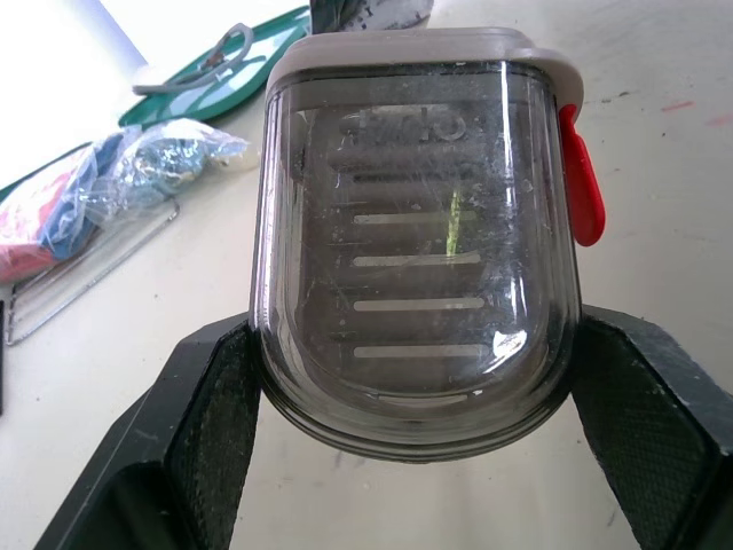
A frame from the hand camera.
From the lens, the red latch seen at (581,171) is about 10.4 centimetres away.
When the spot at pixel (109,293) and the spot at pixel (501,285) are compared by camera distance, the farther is the spot at pixel (109,293).
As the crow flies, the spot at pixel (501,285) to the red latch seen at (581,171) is 4.0 centimetres.
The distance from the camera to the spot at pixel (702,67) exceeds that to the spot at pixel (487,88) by 11.2 centimetres.
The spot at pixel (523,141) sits 9.3 centimetres from the camera.
